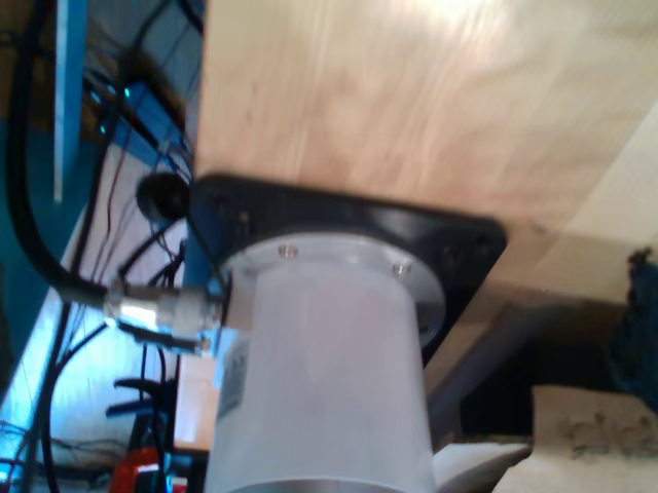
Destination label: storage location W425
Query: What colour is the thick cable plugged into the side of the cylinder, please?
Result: The thick cable is black.
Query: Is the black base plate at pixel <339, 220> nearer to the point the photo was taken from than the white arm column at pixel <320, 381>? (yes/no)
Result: No.
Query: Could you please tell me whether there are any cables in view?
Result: Yes, there are cables in view.
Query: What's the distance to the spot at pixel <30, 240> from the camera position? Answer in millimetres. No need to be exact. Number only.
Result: 302
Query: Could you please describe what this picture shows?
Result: A white cylindrical robot base is mounted on a black plate on a light wooden surface, with cables and assorted clutter off to the left.
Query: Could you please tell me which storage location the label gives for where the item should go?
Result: The label gives storage location W425.
